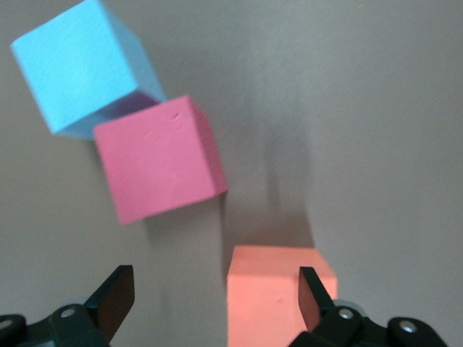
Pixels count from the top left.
Distance-wise, which is closer to the fingertips: the blue block at (83, 65) or the dark red block at (159, 159)? dark red block
relative position of the orange block at (271, 296) wrt fingertips in gripper coords
Measure in cm. Roughly is fine. Positive means right and down and forward. (+3, +1, -1)
